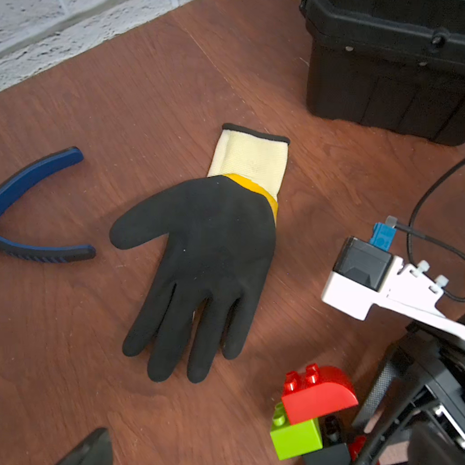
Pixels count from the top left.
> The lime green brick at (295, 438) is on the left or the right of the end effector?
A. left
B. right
B
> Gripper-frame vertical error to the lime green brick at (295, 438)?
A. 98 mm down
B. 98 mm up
A
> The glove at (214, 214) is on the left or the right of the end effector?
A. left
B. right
A
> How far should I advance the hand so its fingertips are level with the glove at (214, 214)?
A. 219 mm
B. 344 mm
A
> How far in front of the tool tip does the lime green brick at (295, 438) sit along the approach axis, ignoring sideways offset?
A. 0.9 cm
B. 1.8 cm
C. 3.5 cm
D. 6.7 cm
D
